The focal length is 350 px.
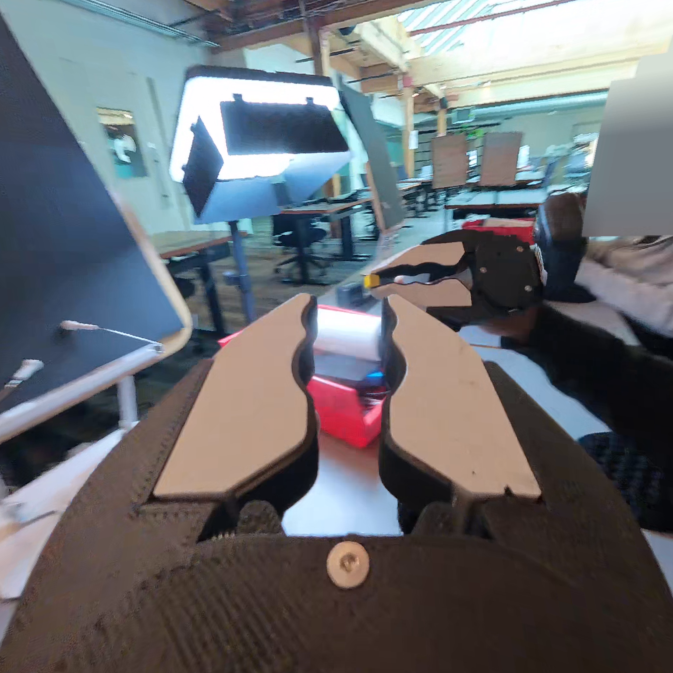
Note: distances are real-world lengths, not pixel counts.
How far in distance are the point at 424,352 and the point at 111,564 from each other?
0.076 meters

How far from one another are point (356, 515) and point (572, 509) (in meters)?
0.375

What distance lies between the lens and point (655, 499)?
0.349m

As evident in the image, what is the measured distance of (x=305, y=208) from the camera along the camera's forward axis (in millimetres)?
3436

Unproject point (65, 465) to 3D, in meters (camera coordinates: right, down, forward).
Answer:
(-0.369, 0.174, 0.507)

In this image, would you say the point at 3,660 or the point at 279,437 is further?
the point at 279,437

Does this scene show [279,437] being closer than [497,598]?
No

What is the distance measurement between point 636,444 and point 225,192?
0.731 m

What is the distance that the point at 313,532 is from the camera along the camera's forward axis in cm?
38.2

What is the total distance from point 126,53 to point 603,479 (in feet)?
20.332

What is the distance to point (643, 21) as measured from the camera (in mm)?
4118

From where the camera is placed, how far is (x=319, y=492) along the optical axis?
429mm

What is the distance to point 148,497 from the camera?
65 millimetres

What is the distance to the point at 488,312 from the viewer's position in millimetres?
310

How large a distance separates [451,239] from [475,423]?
0.954 feet

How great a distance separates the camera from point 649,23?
4.103 metres

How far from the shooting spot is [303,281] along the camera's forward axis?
374.2cm

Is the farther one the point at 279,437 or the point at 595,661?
the point at 279,437

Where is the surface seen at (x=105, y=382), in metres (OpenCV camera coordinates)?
(-0.255, 0.049, 0.405)

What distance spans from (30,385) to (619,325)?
977 mm

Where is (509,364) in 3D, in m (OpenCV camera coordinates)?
(0.319, 0.050, 0.636)
